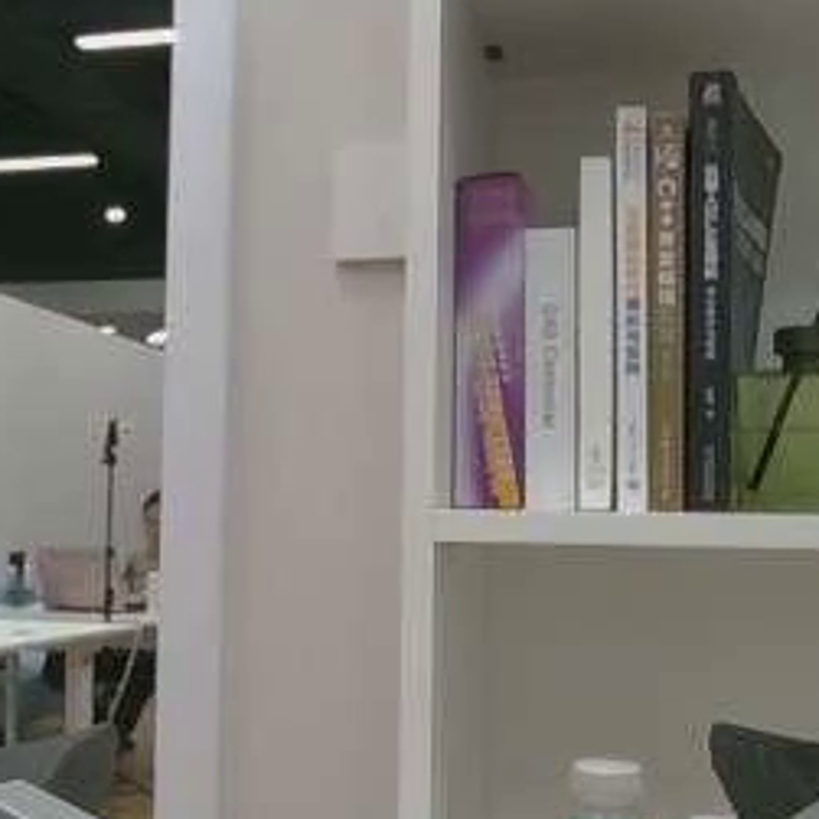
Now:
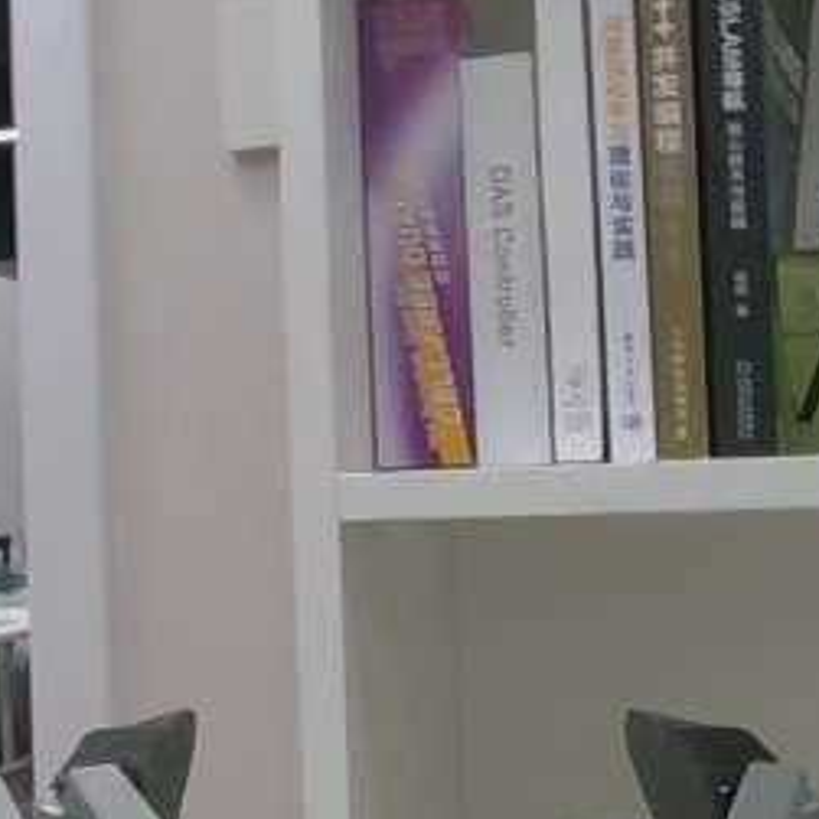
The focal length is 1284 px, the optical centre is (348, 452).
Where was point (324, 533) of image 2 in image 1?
[423, 550]
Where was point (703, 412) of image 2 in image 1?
[680, 481]
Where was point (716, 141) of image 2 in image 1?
[698, 299]
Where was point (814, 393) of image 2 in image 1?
[759, 470]
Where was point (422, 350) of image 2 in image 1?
[490, 427]
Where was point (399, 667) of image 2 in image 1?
[459, 649]
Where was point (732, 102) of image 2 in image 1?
[710, 274]
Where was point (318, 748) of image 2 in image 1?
[412, 693]
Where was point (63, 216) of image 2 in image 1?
[203, 302]
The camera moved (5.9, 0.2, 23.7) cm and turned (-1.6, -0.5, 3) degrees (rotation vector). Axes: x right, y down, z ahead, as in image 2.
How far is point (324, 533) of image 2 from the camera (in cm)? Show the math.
Match in image 1: (423, 550)
Lens distortion: small
Without the rotation = (423, 550) rotated by (1.6, 0.5, -3) degrees = (438, 510)
Parallax in x = 438 − 324 = 114 px
Pixels from centre = 438 − 348 = 90 px
Depth = (focal length × move right − pixels from centre × move ahead) ÷ parallax = (1284 × 5.9 − 90 × 23.7) ÷ 114 = (7575.6 − 2133) ÷ 114 = 5442.6 ÷ 114 = 47.7 cm
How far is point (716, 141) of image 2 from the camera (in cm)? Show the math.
Match in image 1: (698, 299)
Lens distortion: small
Without the rotation = (698, 299) rotated by (1.6, 0.5, -3) degrees = (702, 244)
Parallax in y = 244 − 141 = 103 px
Pixels from centre = 244 − 452 = -208 px
Depth = (focal length × move down − pixels from centre × move ahead) ÷ parallax = (1284 × 0.2 − (-208) × 23.7) ÷ 103 = (256.8 − (-4929.6)) ÷ 103 = 5186.4 ÷ 103 = 50.4 cm
